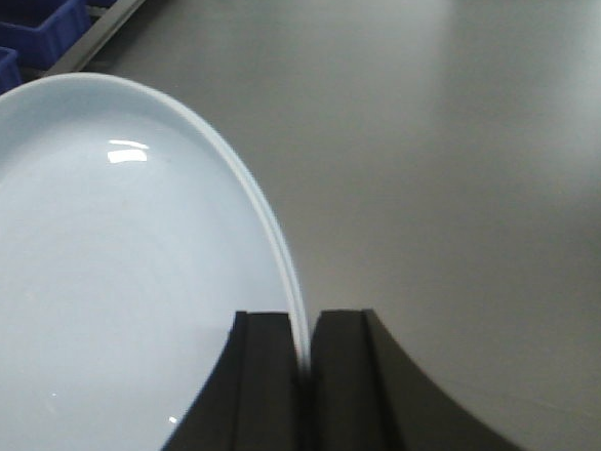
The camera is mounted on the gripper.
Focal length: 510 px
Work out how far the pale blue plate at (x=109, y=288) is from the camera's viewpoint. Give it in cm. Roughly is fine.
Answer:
Approximately 17 centimeters.
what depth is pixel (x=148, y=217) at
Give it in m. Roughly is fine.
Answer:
Approximately 0.17 meters.
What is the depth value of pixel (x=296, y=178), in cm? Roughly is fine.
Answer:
Approximately 163 centimeters.
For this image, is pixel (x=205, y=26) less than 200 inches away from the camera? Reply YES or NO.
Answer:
YES.
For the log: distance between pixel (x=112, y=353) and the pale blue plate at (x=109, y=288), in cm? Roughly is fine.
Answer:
Approximately 2 centimeters.
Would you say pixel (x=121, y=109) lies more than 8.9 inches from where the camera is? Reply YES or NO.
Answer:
NO.
